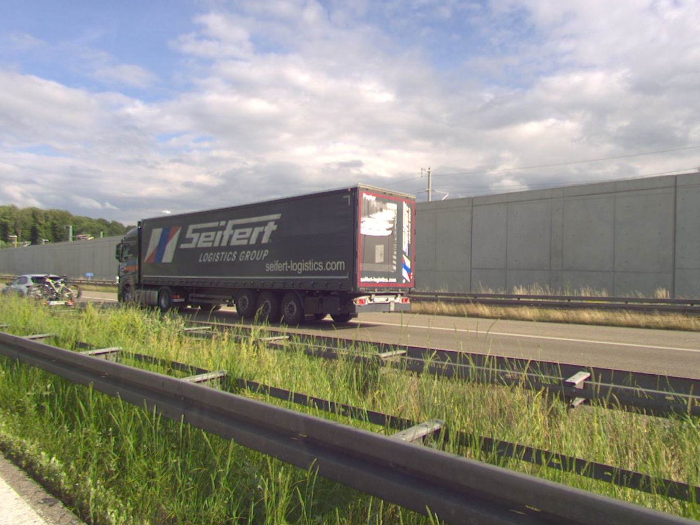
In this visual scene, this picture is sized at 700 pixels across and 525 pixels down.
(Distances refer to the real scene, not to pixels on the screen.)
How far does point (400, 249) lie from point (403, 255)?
0.18 meters

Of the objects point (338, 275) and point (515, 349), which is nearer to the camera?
point (515, 349)

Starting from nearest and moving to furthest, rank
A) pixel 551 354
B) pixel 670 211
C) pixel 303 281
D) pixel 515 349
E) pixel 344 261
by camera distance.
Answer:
pixel 551 354 < pixel 515 349 < pixel 344 261 < pixel 303 281 < pixel 670 211

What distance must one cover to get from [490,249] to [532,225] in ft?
8.70

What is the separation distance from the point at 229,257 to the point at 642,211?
17435 millimetres

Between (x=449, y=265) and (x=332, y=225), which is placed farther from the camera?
(x=332, y=225)

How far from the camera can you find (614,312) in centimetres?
1680

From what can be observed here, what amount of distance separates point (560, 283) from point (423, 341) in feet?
48.4

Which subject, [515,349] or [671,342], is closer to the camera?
[515,349]

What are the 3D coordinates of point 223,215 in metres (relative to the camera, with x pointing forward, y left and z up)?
(18.99, 4.50, 1.65)

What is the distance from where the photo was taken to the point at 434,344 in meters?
11.7

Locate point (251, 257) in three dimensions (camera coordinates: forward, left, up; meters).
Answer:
(17.72, 3.28, 0.18)

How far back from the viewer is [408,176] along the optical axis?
1294cm

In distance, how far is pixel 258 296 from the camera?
1818 cm

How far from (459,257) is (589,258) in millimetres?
12634

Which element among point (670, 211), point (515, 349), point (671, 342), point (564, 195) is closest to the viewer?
point (515, 349)

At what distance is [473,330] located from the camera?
50.2ft

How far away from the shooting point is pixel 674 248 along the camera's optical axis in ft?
68.9

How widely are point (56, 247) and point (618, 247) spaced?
252 ft

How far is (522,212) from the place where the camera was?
2602cm

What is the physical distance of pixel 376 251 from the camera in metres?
13.6

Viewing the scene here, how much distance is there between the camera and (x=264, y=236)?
17256mm

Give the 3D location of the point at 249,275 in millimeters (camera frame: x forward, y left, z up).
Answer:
(17787, 3377, -414)
